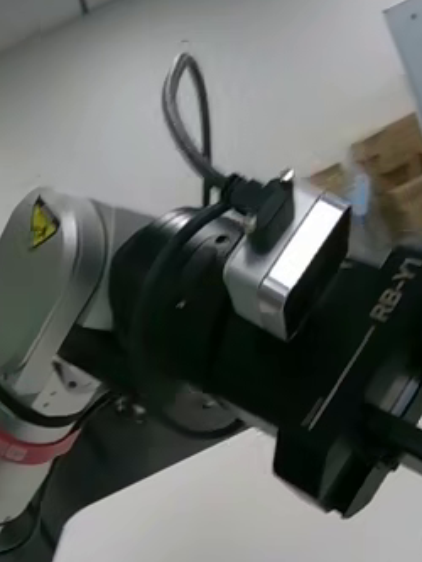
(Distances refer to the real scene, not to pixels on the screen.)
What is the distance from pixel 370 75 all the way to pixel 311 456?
496.0cm

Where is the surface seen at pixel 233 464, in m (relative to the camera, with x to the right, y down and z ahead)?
(0.037, 0.304, 1.070)

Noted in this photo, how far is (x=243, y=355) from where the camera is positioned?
0.273 metres

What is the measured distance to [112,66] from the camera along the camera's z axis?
484.0cm

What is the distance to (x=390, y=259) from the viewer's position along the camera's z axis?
0.264 meters

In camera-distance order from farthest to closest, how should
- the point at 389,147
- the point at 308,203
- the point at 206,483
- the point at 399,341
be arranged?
the point at 389,147
the point at 206,483
the point at 399,341
the point at 308,203

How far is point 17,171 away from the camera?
483.0 centimetres

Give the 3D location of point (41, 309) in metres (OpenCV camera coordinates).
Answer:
(-0.086, 0.015, 0.337)

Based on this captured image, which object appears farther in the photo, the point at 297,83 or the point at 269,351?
the point at 297,83

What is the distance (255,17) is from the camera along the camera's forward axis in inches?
190.74

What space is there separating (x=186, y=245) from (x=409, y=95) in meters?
4.937

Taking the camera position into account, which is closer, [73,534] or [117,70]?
[73,534]

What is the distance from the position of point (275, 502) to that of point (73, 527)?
1.418 feet

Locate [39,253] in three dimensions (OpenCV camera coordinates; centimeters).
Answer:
(-8.7, -1.3, 34.2)

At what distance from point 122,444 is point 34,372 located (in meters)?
3.645

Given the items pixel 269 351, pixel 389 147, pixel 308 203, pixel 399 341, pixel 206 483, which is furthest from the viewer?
pixel 389 147

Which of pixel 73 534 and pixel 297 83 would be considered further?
pixel 297 83

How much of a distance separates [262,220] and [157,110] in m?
4.792

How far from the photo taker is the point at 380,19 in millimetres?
4842

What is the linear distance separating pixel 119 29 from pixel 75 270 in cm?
487.0

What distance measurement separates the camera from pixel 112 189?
15.853 feet

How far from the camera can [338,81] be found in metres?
4.841

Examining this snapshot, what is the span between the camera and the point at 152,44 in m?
4.842
